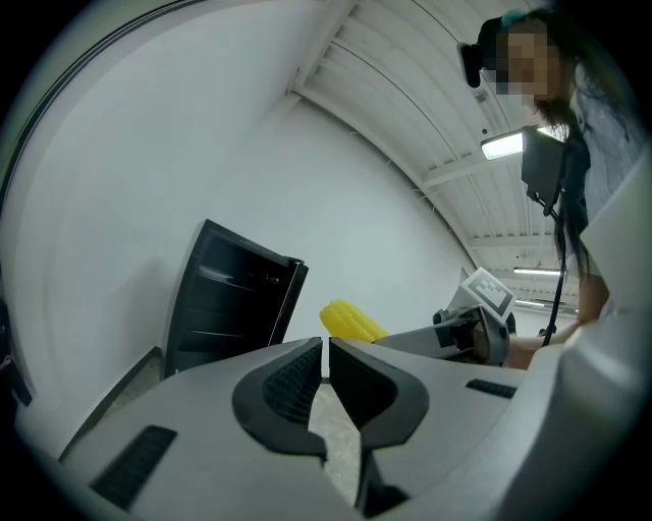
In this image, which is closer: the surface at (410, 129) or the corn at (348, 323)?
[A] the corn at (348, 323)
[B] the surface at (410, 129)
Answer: A
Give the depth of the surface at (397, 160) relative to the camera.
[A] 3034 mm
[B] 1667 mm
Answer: B
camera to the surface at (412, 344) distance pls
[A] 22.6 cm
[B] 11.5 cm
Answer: B
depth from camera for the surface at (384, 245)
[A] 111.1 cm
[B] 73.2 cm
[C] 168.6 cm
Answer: C
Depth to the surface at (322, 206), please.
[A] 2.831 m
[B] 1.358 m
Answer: B
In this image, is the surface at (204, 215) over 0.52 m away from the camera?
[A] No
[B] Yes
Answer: B
